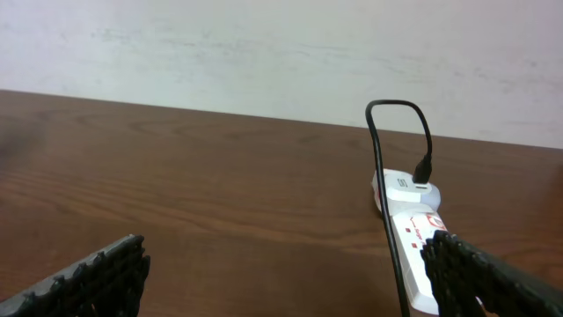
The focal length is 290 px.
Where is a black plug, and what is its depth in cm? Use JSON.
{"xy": [423, 171], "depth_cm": 33.0}
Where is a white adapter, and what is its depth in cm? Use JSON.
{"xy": [413, 198], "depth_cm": 32.0}
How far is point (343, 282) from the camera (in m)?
0.274
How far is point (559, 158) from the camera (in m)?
0.527
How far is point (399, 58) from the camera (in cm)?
53.4
